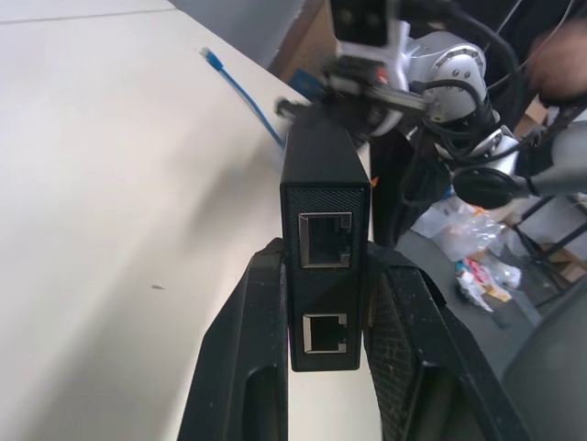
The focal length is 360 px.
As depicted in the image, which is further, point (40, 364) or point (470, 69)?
point (470, 69)

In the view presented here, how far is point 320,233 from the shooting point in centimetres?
8.3

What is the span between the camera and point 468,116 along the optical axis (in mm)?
331

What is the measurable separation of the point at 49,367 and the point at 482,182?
37.9 cm

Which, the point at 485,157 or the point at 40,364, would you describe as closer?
the point at 40,364

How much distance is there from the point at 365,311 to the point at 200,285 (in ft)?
0.567

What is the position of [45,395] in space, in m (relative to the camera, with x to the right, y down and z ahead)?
(-0.104, 0.072, 0.149)

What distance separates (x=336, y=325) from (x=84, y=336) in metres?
0.143

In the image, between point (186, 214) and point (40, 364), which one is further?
point (186, 214)

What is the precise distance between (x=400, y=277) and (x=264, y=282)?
0.090ft

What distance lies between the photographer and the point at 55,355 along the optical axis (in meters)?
0.161

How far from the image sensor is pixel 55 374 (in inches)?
6.17

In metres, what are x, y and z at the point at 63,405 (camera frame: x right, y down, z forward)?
(-0.097, 0.078, 0.151)

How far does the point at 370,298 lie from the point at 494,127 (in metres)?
0.331

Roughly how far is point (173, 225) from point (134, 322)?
83mm

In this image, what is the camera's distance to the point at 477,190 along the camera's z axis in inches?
14.69

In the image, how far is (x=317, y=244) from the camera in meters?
0.083

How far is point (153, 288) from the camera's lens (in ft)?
0.712

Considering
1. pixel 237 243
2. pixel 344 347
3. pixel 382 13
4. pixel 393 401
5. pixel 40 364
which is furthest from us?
pixel 237 243

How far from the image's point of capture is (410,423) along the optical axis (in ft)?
0.205

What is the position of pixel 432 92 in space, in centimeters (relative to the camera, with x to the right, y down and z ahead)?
(12.5, -11.7, 32.2)

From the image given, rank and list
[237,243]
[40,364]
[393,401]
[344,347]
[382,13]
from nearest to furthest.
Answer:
[393,401]
[344,347]
[40,364]
[382,13]
[237,243]

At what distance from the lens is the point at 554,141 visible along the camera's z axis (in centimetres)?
34.0
